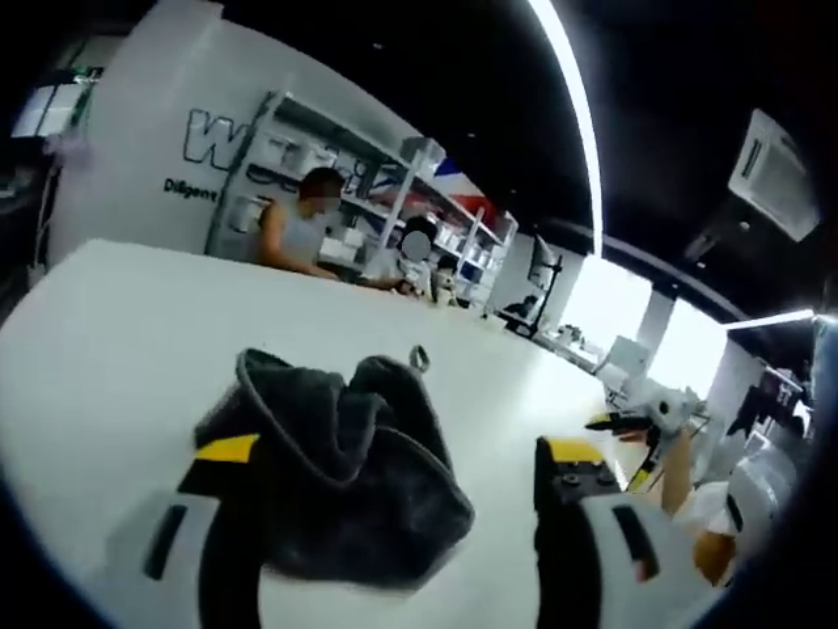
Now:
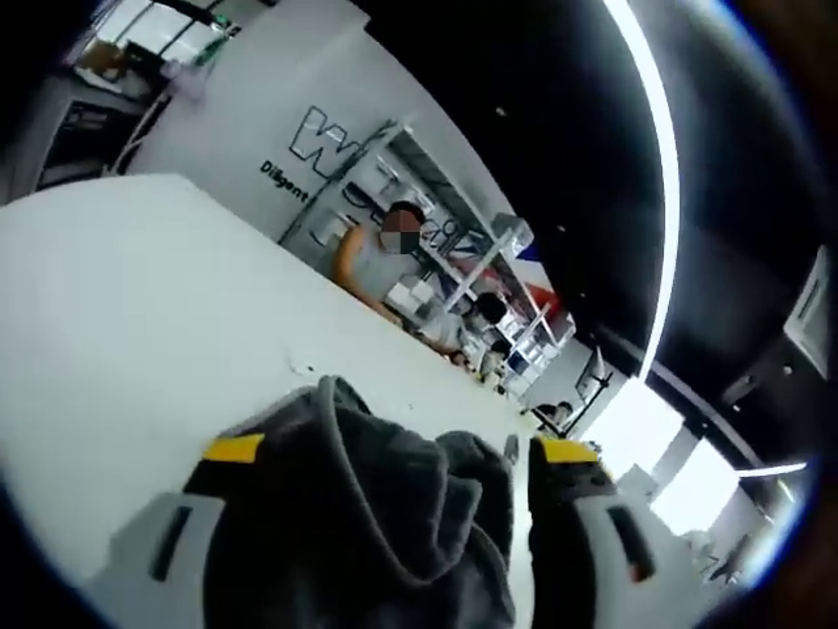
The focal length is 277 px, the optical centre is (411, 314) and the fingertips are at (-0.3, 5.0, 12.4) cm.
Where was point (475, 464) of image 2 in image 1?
[384, 379]
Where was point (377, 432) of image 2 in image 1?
[285, 379]
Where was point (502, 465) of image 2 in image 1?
[410, 374]
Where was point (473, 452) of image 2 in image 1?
[380, 370]
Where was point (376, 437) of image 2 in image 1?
[286, 382]
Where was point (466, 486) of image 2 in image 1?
[366, 399]
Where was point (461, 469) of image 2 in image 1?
[369, 386]
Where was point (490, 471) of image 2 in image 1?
[399, 381]
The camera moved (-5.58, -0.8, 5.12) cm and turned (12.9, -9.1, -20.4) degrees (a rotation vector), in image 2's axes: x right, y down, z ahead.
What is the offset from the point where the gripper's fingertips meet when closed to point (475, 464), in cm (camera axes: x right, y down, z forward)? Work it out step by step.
Same point in image 1: (384, 379)
Lens distortion: too large to triangulate
Estimated depth ≈ 17.8 cm
Right of the camera ≈ 4.8 cm
Down from the camera ≈ 11.0 cm
Offset = (right, down, depth) - fingertips = (4.8, 11.0, 17.8) - (-0.3, 5.0, 12.4) = (5.1, 6.0, 5.4) cm
Is that point where the fingertips would close? no
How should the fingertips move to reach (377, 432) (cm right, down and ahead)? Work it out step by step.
Same point in image 1: (285, 379)
Lens distortion: too large to triangulate
Estimated depth ≈ 13.7 cm
Right of the camera ≈ -1.8 cm
Down from the camera ≈ 6.3 cm
Offset = (right, down, depth) - fingertips = (-1.8, 6.3, 13.7) - (-0.3, 5.0, 12.4) = (-1.5, 1.3, 1.3) cm
Is that point where the fingertips would close? maybe
